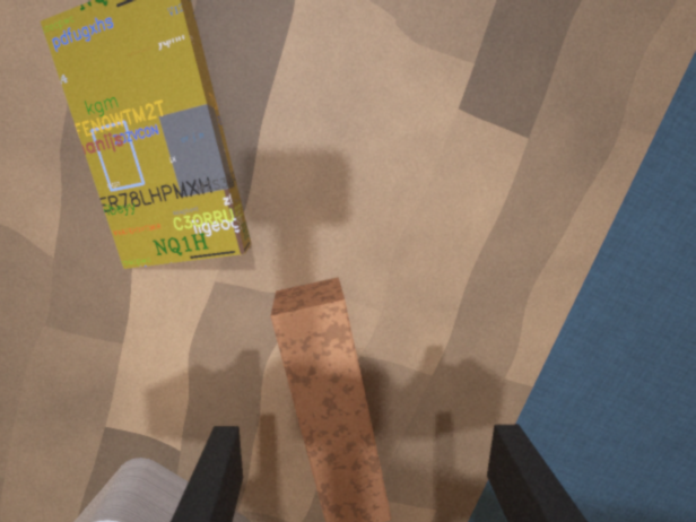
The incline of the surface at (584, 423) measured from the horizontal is 0 degrees.
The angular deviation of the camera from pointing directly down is 15 degrees.
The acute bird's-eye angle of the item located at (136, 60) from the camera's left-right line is 80 degrees.
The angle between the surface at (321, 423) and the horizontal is 0 degrees.
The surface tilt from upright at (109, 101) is 69 degrees.
